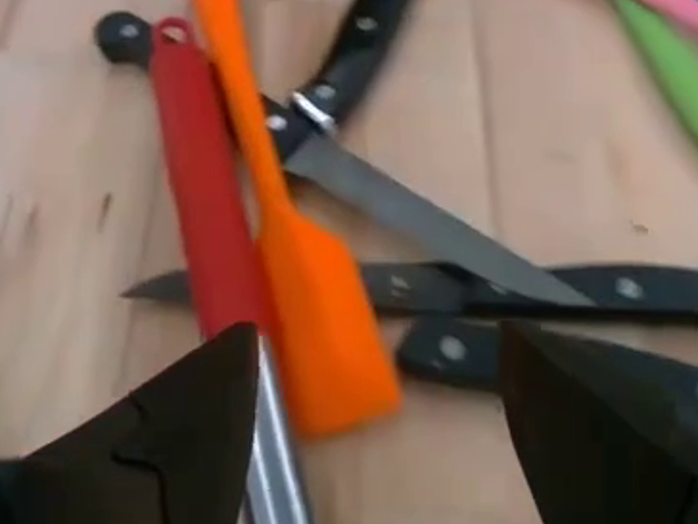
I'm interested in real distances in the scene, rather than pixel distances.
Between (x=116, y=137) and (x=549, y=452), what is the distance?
0.204 m

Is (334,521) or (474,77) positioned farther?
(474,77)

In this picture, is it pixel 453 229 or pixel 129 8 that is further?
pixel 129 8

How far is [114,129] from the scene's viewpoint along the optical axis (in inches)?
9.35

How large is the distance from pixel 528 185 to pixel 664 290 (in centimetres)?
5.8

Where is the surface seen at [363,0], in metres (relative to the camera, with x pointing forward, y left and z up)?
(0.250, -0.006, 0.107)

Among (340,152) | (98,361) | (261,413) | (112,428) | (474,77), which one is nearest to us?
(112,428)

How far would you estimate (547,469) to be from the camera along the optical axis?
8.9 centimetres

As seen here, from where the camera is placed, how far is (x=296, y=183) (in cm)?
22.5

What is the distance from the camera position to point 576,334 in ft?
0.638

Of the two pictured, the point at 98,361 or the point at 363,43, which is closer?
the point at 98,361

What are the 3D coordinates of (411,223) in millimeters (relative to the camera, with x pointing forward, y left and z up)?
(208, -21, 13)

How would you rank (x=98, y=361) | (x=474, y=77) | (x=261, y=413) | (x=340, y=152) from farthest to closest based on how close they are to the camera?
1. (x=474, y=77)
2. (x=340, y=152)
3. (x=98, y=361)
4. (x=261, y=413)

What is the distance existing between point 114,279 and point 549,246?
0.489 ft

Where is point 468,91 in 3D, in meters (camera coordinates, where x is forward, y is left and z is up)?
(0.243, -0.047, 0.067)

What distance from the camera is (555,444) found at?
3.37 inches

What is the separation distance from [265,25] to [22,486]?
0.252 metres

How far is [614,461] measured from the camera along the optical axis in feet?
0.237

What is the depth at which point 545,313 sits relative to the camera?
0.195 meters

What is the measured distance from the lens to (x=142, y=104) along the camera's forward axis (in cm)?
24.3

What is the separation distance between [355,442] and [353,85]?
128 mm

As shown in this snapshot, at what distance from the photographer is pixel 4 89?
0.248 m

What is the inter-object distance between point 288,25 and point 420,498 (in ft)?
0.627
